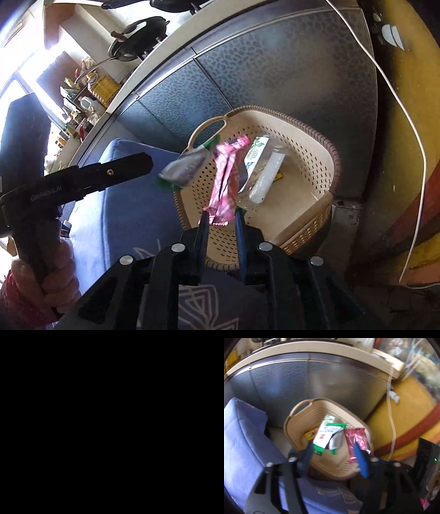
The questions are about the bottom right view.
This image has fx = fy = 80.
Q: Do you think point <320, 471> or point <399, 422> is closer to the camera?
A: Comparing point <320, 471> with point <399, 422>, the nearer to the camera is point <320, 471>.
Q: How far back from the lens is the basket seen at <288, 432>? Roughly is fine.
A: From where the picture was taken, the basket seen at <288, 432> is about 10 inches away.
Q: How much farther than point <278, 362> is point <384, 432> from the camera? Roughly is fine.
A: Subtracting the depth of point <278, 362> from that of point <384, 432> gives 6 inches.
Q: how far away is the basket seen at <288, 432> from point <351, 369>
Roughly is fine.
A: As the crow flies, point <351, 369> to the basket seen at <288, 432> is 13 inches.
Q: does the camera sit more than 5 inches from point <283, 374>
(yes/no)
A: Yes
